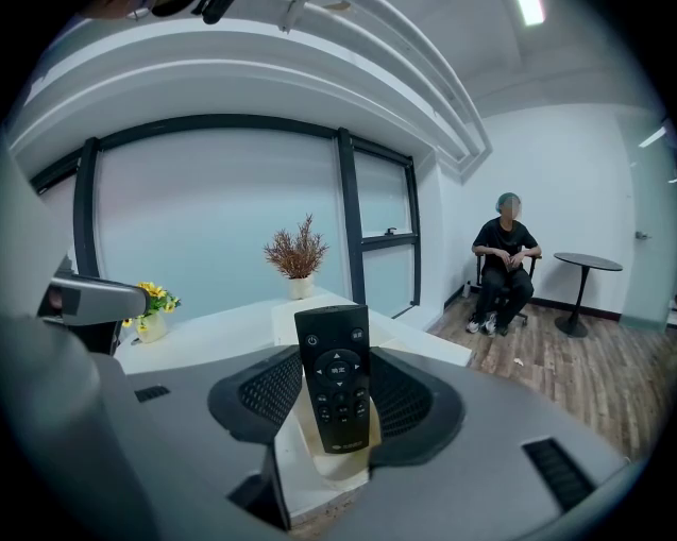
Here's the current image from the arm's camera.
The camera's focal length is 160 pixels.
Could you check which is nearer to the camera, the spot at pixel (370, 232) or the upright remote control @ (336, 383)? It looks like the upright remote control @ (336, 383) is nearer.
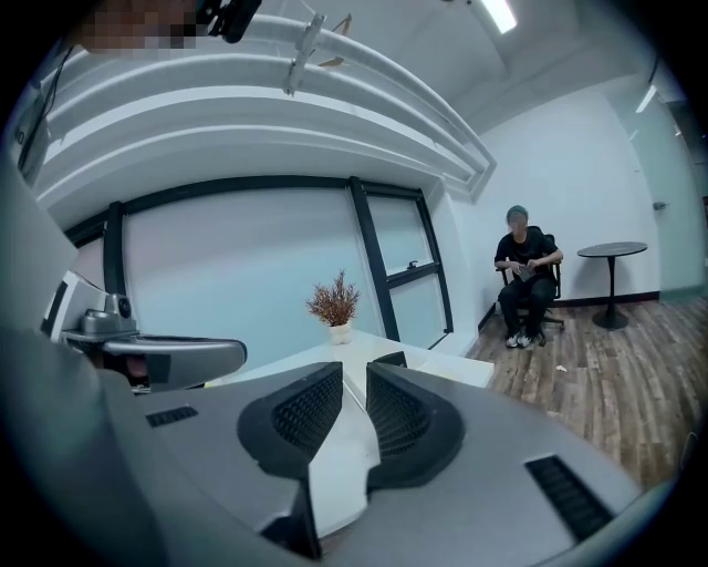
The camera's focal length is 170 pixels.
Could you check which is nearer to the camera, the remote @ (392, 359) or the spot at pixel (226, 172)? It looks like the remote @ (392, 359) is nearer.
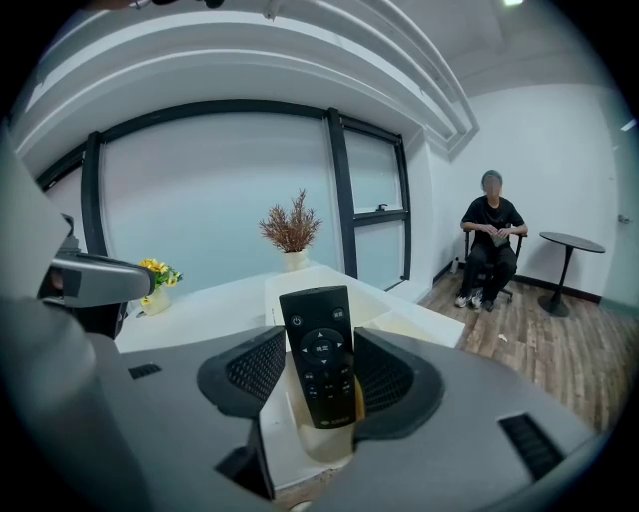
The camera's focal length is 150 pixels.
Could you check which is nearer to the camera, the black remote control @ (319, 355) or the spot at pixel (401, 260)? It looks like the black remote control @ (319, 355) is nearer.
